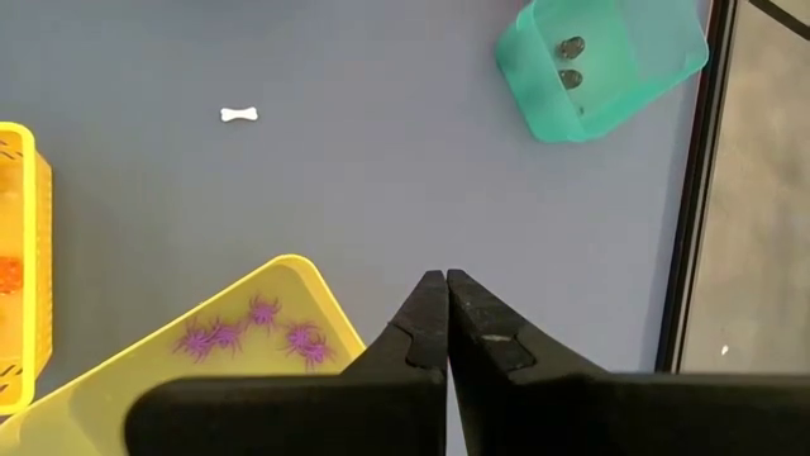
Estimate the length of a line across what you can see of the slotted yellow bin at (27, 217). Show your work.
Actual size: about 14.8 cm
Edge pixels: (25, 128), (25, 405)
Size in pixels = 405 - 128 = 277 px
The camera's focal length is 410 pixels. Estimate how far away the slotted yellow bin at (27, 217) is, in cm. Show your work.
Depth = focal length * actual size / size in pixels = 410 * 14.8 / 277 = 21.9 cm
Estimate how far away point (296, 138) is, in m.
0.323
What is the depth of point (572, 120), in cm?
34.1
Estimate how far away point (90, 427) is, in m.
0.269
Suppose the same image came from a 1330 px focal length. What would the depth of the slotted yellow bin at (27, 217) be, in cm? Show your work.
Depth = focal length * actual size / size in pixels = 1330 * 14.8 / 277 = 71.1 cm
